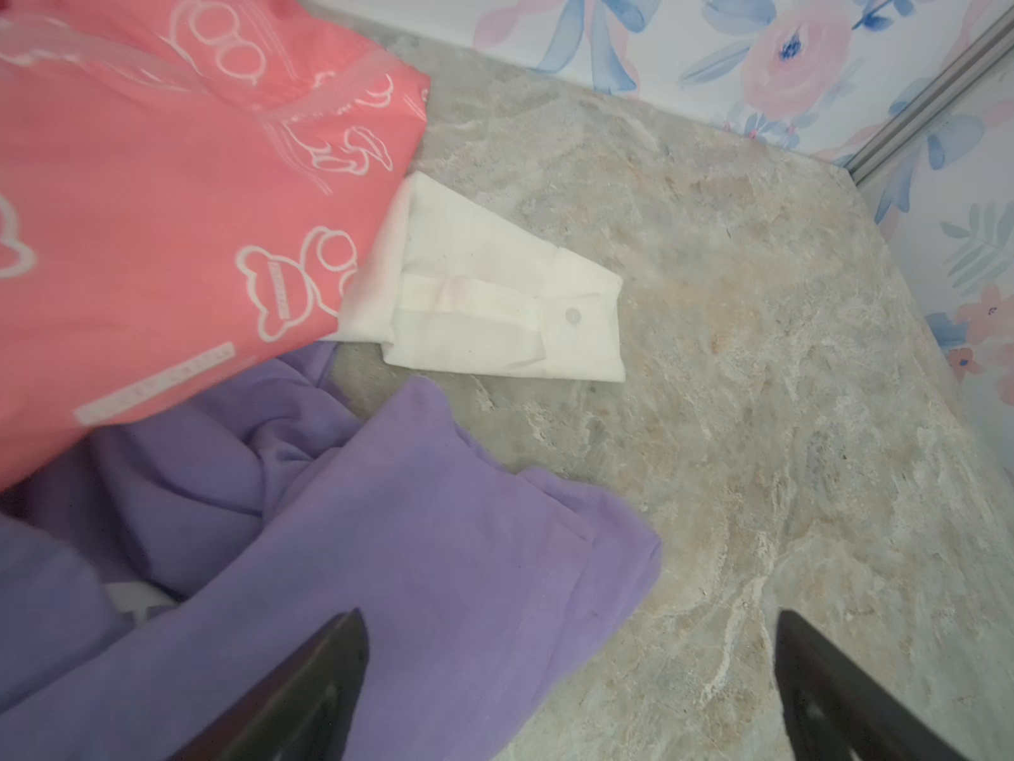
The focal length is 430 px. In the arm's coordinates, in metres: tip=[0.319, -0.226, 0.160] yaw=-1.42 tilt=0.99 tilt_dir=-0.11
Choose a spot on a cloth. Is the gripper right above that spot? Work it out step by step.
Cloth: at (502, 305)
Where the gripper would land: (468, 632)
Offset right in the picture ≈ 0.008 m
Offset up in the picture ≈ 0.182 m
Picture right, in the arm's axes = (cos(yaw), sin(yaw)) = (cos(-1.42), sin(-1.42)) = (0.150, -0.989)
Picture up, in the arm's axes = (-sin(yaw), cos(yaw)) = (0.989, 0.150)
Move = offset right * picture right + offset up * picture up = 0.008 * (0.150, -0.989) + 0.182 * (0.989, 0.150) = (0.181, 0.019) m
Target = tip + move = (0.319, -0.226) + (0.181, 0.019) = (0.500, -0.207) m
Length of the move = sqrt(0.181^2 + 0.019^2) = 0.182 m
Lined up (within 0.02 m)? 0.182 >= 0.02, so no
